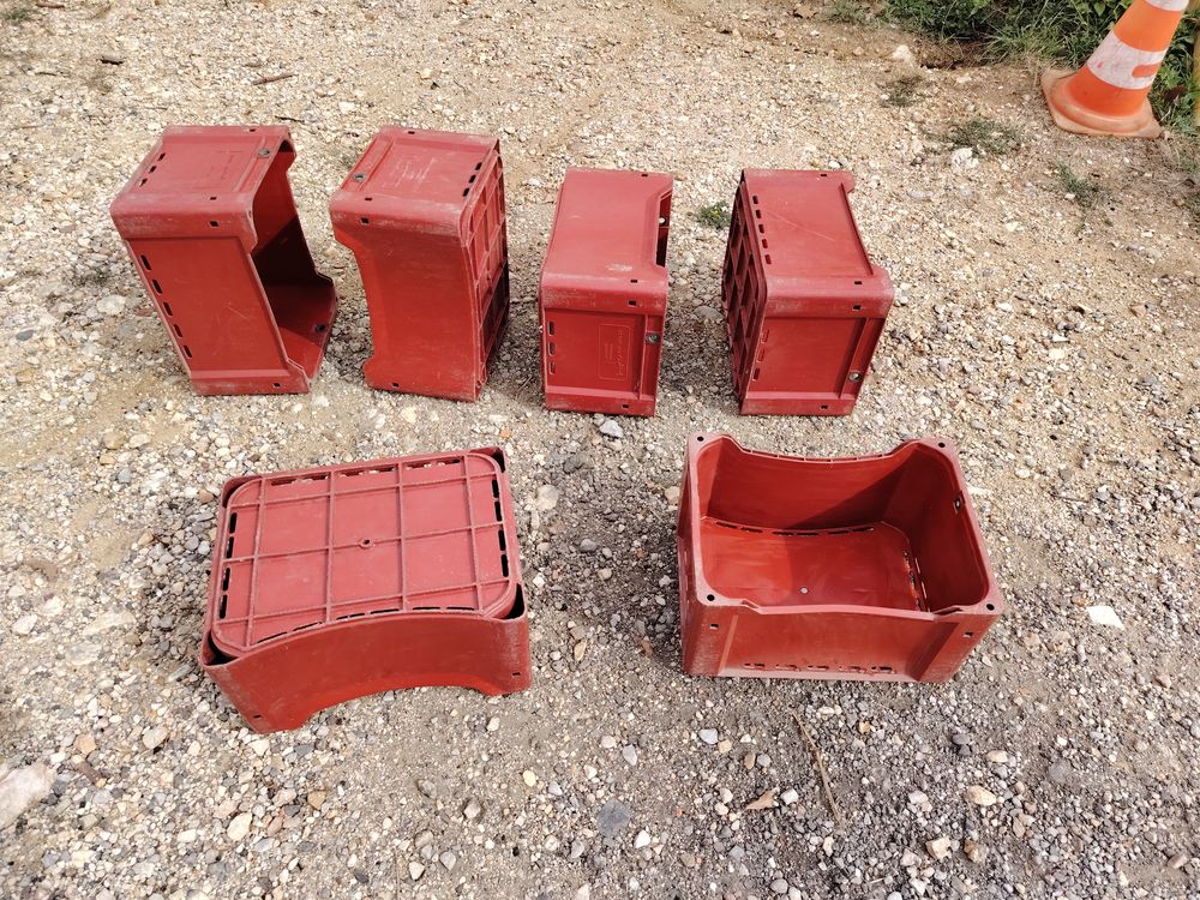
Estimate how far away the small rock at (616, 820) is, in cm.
150.0
